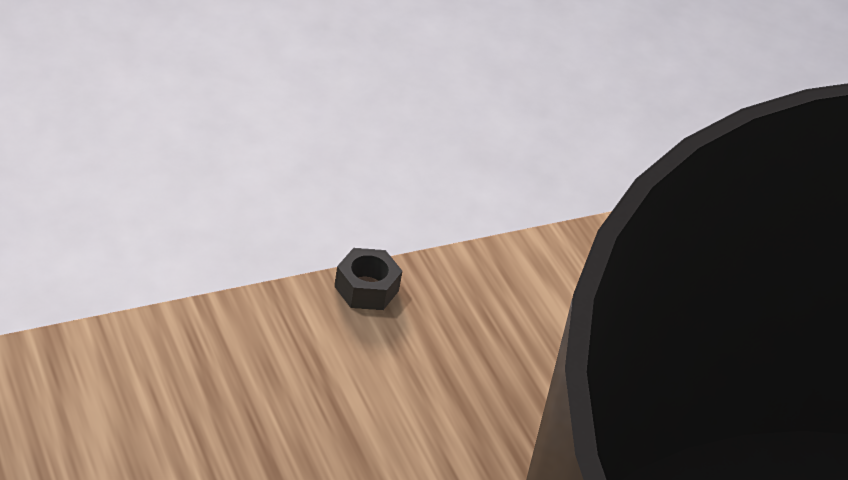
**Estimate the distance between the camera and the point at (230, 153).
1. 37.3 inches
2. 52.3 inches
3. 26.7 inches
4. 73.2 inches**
2. 52.3 inches

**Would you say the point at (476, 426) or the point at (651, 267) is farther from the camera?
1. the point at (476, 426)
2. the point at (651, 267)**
1. the point at (476, 426)

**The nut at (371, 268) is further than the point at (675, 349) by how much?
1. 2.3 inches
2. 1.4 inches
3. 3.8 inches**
1. 2.3 inches

